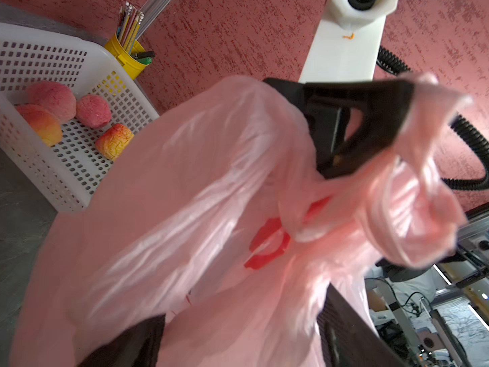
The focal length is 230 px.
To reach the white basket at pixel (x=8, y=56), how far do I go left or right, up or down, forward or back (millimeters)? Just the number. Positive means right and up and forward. (-331, 70, 291)
